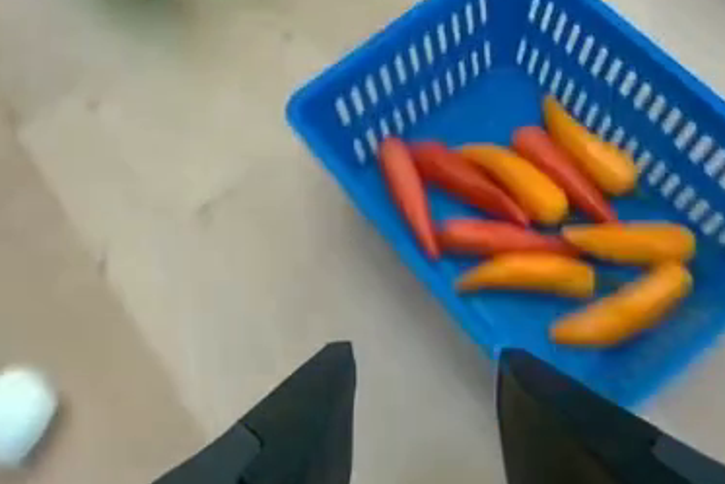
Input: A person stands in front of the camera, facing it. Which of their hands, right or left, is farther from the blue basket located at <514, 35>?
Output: right
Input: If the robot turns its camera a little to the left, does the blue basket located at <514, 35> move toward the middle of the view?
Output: no
